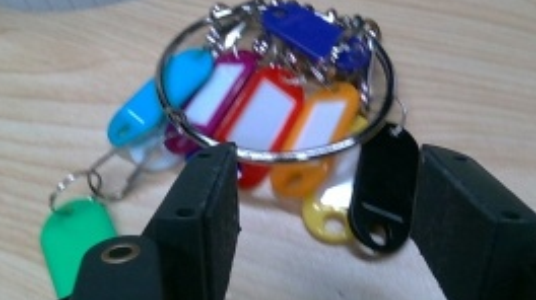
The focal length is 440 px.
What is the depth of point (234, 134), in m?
0.146
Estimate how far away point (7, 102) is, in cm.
17.1
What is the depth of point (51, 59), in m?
0.182
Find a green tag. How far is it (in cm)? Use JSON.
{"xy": [74, 234], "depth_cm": 13.6}
